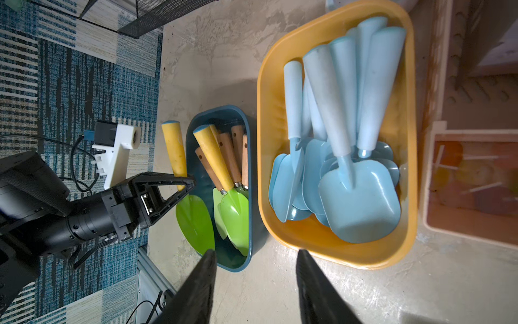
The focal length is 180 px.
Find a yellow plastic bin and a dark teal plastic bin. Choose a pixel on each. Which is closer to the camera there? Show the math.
Yellow plastic bin: at (261, 126), depth ≈ 25.1 cm
Dark teal plastic bin: at (222, 110), depth ≈ 29.7 cm
Compare the depths: 25.1 < 29.7
Answer: yellow plastic bin
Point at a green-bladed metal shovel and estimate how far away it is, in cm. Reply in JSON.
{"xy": [174, 151], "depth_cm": 27.5}
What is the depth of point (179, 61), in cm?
49.9
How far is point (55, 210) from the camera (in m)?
0.227
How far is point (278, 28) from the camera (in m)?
0.309
